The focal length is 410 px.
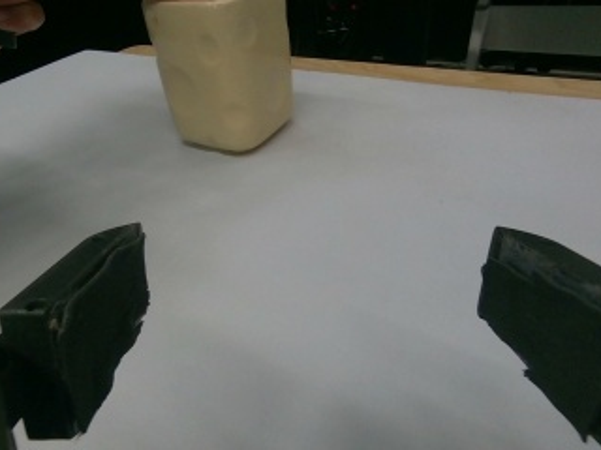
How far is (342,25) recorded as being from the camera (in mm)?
1803

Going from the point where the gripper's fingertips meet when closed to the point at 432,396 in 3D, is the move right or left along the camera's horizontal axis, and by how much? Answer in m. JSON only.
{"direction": "right", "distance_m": 0.051}

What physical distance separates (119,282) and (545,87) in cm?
45.9

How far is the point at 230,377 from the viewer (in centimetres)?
17.4

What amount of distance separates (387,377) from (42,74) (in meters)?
0.59

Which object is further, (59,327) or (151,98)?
(151,98)

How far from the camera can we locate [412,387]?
16.7 centimetres

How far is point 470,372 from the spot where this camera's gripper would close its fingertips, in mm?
104

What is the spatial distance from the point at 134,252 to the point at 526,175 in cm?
26.3

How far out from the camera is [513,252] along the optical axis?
0.08 meters

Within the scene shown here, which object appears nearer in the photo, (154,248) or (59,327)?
(59,327)

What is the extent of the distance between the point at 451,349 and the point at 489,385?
1.9 cm

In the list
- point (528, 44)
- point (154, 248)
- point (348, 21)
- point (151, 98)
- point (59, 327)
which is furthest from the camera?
point (348, 21)

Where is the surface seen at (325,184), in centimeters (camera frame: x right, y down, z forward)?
(1.7, -2.7, 27.9)

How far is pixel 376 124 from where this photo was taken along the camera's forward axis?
0.34 metres

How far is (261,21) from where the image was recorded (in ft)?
0.90

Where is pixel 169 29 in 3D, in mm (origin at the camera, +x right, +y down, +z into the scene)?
(-88, -132, 267)

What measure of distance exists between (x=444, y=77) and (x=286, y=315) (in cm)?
37.0

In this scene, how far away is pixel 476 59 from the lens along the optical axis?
155.2 centimetres

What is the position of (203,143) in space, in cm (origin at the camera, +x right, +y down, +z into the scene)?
(-7.8, -6.5, 32.2)

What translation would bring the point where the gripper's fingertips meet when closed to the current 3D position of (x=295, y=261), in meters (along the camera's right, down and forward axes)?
(-0.004, 0.012, 0.113)

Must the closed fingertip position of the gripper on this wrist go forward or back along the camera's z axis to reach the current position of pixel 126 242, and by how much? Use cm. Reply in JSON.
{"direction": "back", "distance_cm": 3.1}

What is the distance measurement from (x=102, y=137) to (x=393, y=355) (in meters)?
0.32

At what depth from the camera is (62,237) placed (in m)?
0.26

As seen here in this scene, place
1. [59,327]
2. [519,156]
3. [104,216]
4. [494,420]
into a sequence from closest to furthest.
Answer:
[59,327] → [494,420] → [104,216] → [519,156]

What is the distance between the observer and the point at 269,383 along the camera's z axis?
0.560 feet

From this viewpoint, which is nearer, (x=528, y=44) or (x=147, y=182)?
(x=147, y=182)
